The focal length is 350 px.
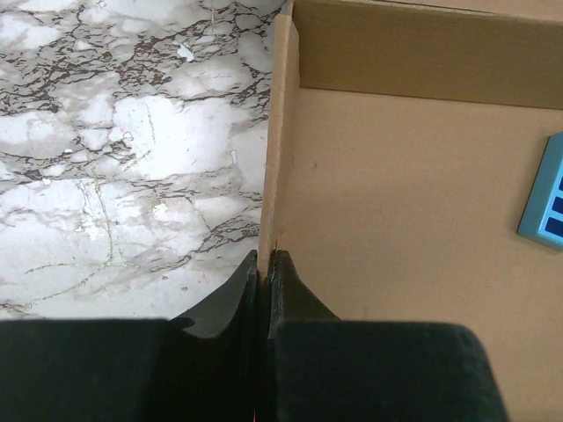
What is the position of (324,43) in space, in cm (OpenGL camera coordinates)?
(1.6, 7.0, -14.0)

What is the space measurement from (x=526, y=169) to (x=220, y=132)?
16.2 centimetres

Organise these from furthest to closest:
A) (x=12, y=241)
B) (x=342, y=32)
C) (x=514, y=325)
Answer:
(x=514, y=325) → (x=12, y=241) → (x=342, y=32)

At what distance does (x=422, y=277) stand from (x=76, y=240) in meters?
0.17

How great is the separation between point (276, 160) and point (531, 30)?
0.11 meters

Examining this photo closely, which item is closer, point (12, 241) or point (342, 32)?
point (342, 32)

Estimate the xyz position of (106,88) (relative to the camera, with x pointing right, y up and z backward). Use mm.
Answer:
(-87, 62, -167)

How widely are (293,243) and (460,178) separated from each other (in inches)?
3.70

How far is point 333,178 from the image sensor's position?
0.17m

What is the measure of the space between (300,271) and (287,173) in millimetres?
49

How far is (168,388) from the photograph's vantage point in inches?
1.34

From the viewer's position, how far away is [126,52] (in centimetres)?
16.8

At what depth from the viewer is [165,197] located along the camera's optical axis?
169 millimetres

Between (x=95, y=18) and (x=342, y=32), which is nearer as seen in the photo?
(x=342, y=32)

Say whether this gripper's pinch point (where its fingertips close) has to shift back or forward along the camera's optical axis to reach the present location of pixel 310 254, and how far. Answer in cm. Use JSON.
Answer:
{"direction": "forward", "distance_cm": 2.4}

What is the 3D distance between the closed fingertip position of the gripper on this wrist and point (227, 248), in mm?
31

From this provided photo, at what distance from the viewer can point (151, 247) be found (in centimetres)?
16.8

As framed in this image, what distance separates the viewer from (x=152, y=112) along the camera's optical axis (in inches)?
6.65

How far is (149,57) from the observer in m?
0.17

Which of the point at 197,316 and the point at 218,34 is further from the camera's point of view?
the point at 218,34

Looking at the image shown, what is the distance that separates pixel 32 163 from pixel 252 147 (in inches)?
4.14

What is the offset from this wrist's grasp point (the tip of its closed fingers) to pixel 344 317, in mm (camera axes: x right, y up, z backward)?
(37, -33, -25)

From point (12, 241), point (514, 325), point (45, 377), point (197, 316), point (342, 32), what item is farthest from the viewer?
point (514, 325)

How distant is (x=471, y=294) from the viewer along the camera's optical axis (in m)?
0.18

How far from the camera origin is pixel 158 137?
0.17 meters

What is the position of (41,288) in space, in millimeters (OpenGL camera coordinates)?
(-116, -35, -162)

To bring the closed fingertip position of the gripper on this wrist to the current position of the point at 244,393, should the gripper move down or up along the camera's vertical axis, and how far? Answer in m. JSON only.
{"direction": "down", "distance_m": 0.017}
